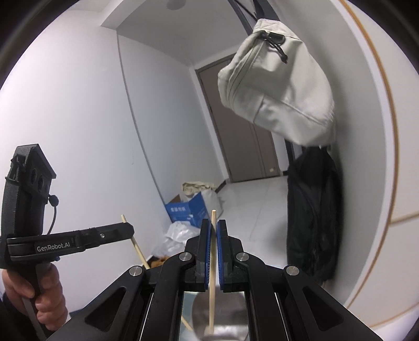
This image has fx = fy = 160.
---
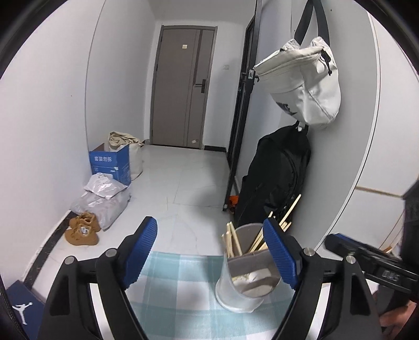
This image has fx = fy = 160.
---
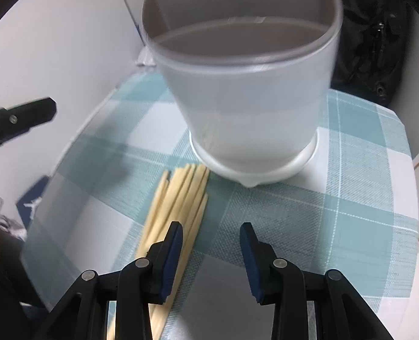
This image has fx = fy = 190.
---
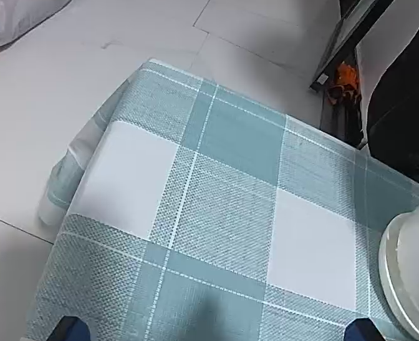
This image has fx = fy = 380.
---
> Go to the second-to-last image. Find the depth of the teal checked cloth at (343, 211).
Depth: 12 centimeters.
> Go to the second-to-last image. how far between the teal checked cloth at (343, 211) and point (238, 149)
Best guess: 10 centimeters.
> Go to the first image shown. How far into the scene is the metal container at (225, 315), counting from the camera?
I'd estimate 21 centimeters.
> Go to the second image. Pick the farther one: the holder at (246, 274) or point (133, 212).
Point (133, 212) is the farther one.
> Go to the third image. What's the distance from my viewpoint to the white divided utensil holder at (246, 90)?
About 8 centimeters from the camera.
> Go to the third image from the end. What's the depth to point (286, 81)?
It's about 28 centimeters away.
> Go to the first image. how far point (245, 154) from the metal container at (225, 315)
That's roughly 234 centimeters.
